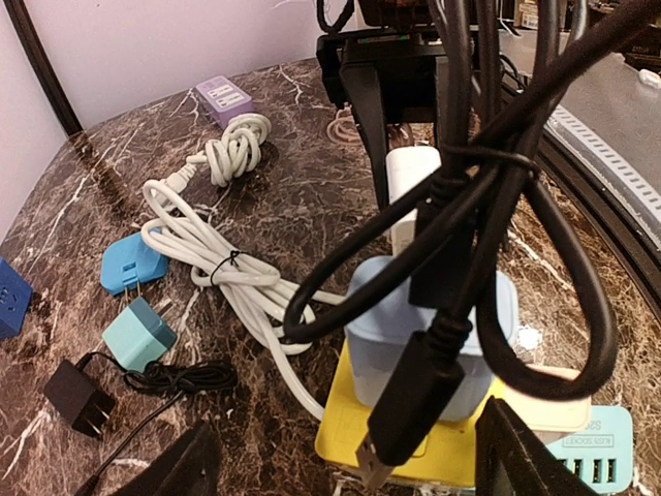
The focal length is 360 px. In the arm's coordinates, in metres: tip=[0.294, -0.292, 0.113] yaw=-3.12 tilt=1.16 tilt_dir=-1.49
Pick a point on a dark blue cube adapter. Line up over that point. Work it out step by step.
Dark blue cube adapter: at (14, 289)
Where the gripper would land: (336, 444)
Error right in the picture: about -0.332 m
Error up in the picture: about 0.128 m
Picture right, in the arm's axes = (cos(yaw), sin(yaw)) = (cos(-3.12), sin(-3.12)) = (-1.000, -0.022)
Picture up, in the arm's axes = (-sin(yaw), cos(yaw)) = (0.022, -1.000)
Move = error right * picture right + error up * picture up = -0.332 * (-1.000, -0.022) + 0.128 * (0.022, -1.000) = (0.335, -0.121) m
Target = tip + move = (0.294, -0.292) + (0.335, -0.121) = (0.629, -0.413) m
Distance to move = sqrt(0.335^2 + (-0.121)^2) = 0.356 m
Already lined up (within 0.02 m)? 0.356 >= 0.02, so no
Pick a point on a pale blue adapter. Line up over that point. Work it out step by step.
Pale blue adapter: at (138, 336)
Where the gripper would land: (336, 444)
Error right in the picture: about -0.140 m
Error up in the picture: about 0.079 m
Picture right, in the arm's axes = (cos(yaw), sin(yaw)) = (cos(-3.12), sin(-3.12)) = (-1.000, -0.022)
Picture up, in the arm's axes = (-sin(yaw), cos(yaw)) = (0.022, -1.000)
Move = error right * picture right + error up * picture up = -0.140 * (-1.000, -0.022) + 0.079 * (0.022, -1.000) = (0.142, -0.076) m
Target = tip + move = (0.294, -0.292) + (0.142, -0.076) = (0.436, -0.368) m
Distance to move = sqrt(0.142^2 + (-0.076)^2) = 0.161 m
Already lined up (within 0.02 m)? 0.161 >= 0.02, so no
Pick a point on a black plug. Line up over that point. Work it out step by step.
Black plug: at (84, 405)
Where the gripper would land: (336, 444)
Error right in the picture: about -0.175 m
Error up in the picture: about 0.025 m
Picture right, in the arm's axes = (cos(yaw), sin(yaw)) = (cos(-3.12), sin(-3.12)) = (-1.000, -0.022)
Picture up, in the arm's axes = (-sin(yaw), cos(yaw)) = (0.022, -1.000)
Move = error right * picture right + error up * picture up = -0.175 * (-1.000, -0.022) + 0.025 * (0.022, -1.000) = (0.176, -0.021) m
Target = tip + move = (0.294, -0.292) + (0.176, -0.021) = (0.470, -0.313) m
Distance to move = sqrt(0.176^2 + (-0.021)^2) = 0.177 m
Already lined up (within 0.02 m)? 0.177 >= 0.02, so no
